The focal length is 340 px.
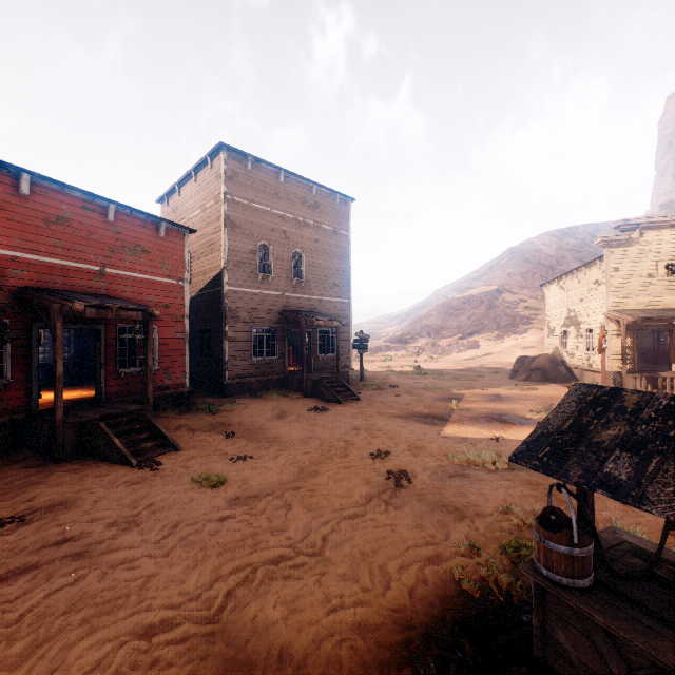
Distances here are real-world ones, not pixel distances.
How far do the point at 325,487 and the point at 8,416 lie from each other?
8080 millimetres

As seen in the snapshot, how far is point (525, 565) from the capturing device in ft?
9.68

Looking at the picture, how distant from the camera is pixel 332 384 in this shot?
15.6 m

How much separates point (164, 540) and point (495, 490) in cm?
539

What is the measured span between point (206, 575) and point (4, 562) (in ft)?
8.58

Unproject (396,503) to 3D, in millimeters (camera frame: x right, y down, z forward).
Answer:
(971, 2755, 5598)

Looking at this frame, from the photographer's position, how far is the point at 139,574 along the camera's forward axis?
13.0 feet

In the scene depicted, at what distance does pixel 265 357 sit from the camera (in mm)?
15992

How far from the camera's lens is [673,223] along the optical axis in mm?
17078

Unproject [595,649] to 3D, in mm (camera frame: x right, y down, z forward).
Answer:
(1937, 2341, 2535)

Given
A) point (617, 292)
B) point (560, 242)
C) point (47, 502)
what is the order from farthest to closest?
point (560, 242), point (617, 292), point (47, 502)

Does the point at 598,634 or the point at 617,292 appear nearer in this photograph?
the point at 598,634

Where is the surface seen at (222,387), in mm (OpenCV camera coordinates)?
(-5125, 2223, 14977)

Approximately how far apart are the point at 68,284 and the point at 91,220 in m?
2.06

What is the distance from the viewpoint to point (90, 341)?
15.6 m

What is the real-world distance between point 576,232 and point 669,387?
2607 inches

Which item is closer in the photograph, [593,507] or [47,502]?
[593,507]

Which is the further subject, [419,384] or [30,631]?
[419,384]

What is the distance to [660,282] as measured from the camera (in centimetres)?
1739

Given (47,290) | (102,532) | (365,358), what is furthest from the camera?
(365,358)

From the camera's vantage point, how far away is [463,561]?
4.17 meters

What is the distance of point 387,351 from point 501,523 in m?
50.2

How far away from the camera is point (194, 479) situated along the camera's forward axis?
651 cm
